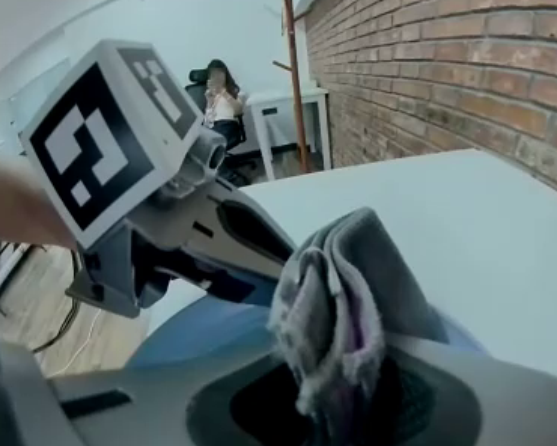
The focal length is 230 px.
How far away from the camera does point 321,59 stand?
1.554 metres

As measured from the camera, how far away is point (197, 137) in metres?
0.138

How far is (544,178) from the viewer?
22.5 centimetres

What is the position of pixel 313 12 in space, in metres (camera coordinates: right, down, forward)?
(0.188, -1.701, 1.437)

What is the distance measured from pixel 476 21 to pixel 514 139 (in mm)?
278

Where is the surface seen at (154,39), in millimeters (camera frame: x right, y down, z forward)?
(-1399, -1846, 1949)

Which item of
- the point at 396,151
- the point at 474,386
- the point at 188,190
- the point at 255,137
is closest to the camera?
the point at 474,386

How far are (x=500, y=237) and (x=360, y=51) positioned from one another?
1068 millimetres

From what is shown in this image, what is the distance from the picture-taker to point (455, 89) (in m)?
0.396

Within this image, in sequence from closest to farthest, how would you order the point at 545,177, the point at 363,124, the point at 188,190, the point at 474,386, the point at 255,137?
the point at 474,386
the point at 188,190
the point at 545,177
the point at 363,124
the point at 255,137

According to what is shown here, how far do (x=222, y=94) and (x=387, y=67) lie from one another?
1650mm

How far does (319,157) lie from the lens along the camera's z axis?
2280 millimetres

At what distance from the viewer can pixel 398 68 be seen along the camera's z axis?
61.7 centimetres

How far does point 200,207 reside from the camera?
0.138m

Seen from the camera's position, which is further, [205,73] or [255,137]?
[255,137]

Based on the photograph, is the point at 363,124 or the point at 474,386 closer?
the point at 474,386

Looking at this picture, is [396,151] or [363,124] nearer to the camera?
[396,151]

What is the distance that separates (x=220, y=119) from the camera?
1928 millimetres

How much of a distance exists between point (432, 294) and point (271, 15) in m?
2.768

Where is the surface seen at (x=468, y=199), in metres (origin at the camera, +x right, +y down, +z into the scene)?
(0.269, -0.033, 0.252)

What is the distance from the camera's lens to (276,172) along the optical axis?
229.7 cm

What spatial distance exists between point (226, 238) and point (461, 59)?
624 millimetres

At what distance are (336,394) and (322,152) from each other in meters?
1.987
